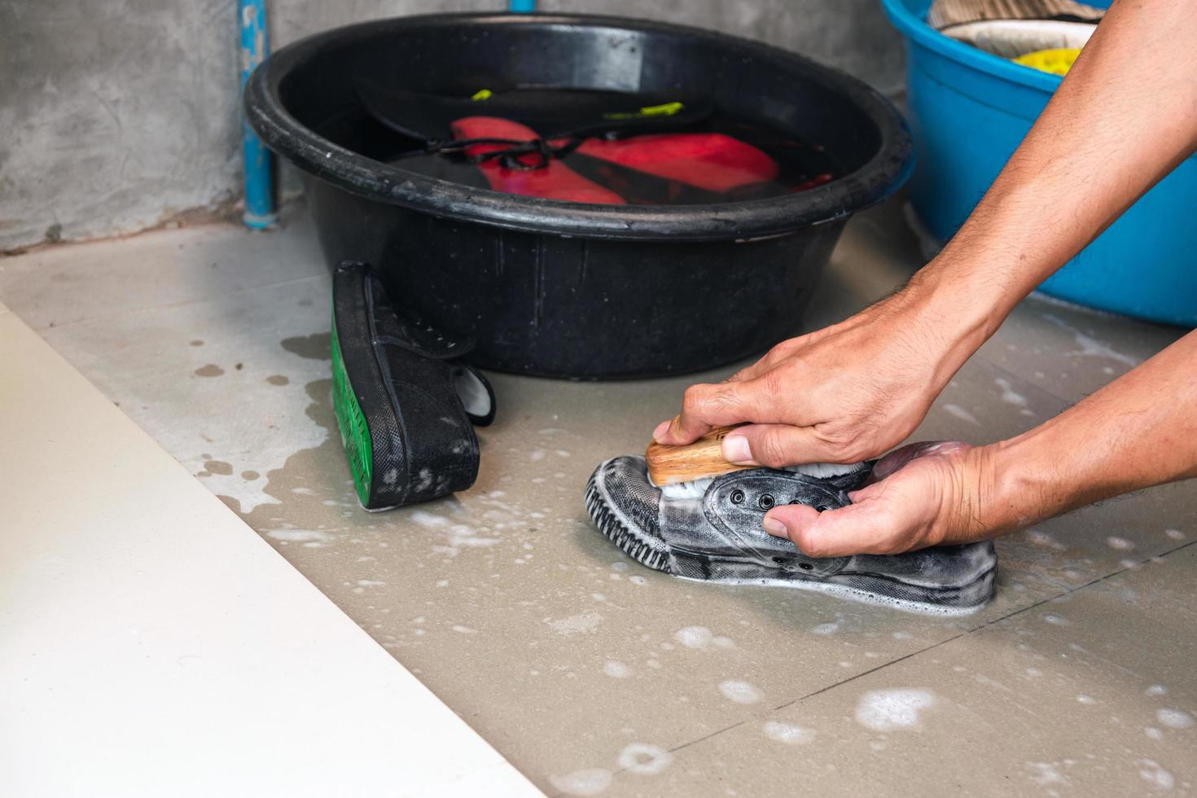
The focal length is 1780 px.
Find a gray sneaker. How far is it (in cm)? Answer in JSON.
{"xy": [759, 556], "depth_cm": 117.9}
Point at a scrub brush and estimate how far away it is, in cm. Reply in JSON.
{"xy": [711, 464], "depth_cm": 117.9}
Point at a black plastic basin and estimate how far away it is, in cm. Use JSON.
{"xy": [580, 249], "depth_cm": 130.1}
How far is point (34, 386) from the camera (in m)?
1.312
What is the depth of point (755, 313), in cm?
139.9
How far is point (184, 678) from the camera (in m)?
1.073
